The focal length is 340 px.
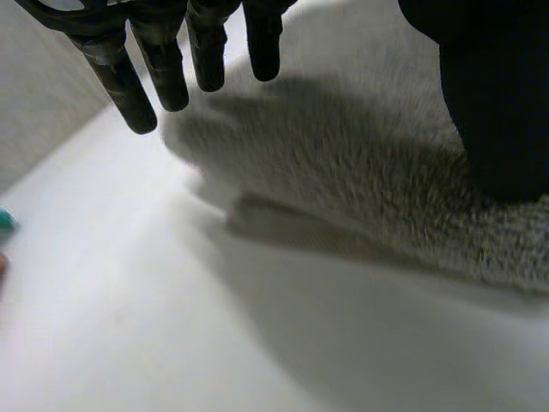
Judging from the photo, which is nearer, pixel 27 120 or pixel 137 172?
pixel 137 172

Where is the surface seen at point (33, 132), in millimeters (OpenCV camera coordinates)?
(-407, -129, 562)

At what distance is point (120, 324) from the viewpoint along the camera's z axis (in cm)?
19.0

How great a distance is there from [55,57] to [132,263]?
20.07 inches

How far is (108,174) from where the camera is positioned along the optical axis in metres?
0.36

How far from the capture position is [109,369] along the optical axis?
0.17 meters

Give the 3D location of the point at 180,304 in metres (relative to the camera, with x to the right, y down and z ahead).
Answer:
(-0.051, 0.052, 0.182)

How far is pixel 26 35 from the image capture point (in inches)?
20.51

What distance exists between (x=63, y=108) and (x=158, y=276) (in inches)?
20.59

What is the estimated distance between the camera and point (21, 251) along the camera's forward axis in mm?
330

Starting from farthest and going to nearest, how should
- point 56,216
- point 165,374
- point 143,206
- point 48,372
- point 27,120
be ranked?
point 27,120, point 56,216, point 143,206, point 48,372, point 165,374

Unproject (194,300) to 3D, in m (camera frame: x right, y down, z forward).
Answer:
(-0.043, 0.049, 0.180)

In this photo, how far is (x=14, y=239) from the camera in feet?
1.19

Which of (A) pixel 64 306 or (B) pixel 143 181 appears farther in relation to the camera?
(B) pixel 143 181

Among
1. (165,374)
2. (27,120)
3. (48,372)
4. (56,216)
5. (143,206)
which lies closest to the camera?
(165,374)

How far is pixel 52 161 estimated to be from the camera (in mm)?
532

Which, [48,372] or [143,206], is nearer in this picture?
[48,372]

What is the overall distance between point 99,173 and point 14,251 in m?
0.11

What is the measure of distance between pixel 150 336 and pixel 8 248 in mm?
283

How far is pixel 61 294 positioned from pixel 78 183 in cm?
19.1

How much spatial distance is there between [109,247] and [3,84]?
18.16 inches

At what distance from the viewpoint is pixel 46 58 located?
544 mm

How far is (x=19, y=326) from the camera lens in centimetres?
23.8
